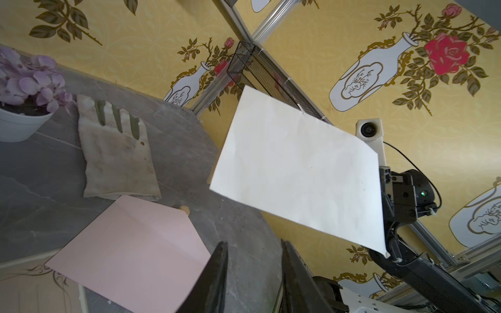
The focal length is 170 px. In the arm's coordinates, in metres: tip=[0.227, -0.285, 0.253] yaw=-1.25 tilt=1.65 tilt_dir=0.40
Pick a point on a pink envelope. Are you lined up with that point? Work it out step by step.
Pink envelope: at (138, 257)
Where the gripper would land if lowered straight down: below the image
Gap right in the image ≈ -0.008 m
Gap up in the image ≈ 0.135 m
Image right, in the arm's axes = (cos(yaw), sin(yaw)) = (cos(-1.25), sin(-1.25)) = (0.315, -0.949)
Image up, in the arm's axes = (-sin(yaw), cos(yaw)) = (0.949, 0.315)
Move = gap right · image right + gap up · image up = -0.008 · (0.315, -0.949) + 0.135 · (0.949, 0.315) = (0.126, 0.050) m
Goal = tip + move = (0.227, -0.285) + (0.126, 0.050) = (0.353, -0.235) m
Distance to move = √(0.126² + 0.050²) = 0.136 m
Lined up (within 0.02 m)? 0.136 ≥ 0.02, so no
